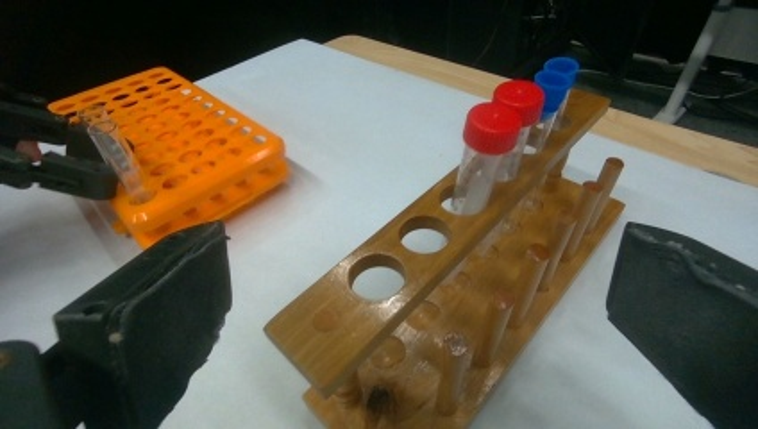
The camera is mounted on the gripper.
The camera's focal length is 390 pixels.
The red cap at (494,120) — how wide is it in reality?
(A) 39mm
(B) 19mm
B
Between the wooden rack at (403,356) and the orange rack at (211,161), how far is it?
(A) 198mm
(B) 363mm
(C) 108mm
A
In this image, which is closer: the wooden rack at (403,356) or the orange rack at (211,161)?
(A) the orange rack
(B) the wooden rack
B
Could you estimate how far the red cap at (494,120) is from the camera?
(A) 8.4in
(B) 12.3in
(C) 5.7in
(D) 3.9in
C
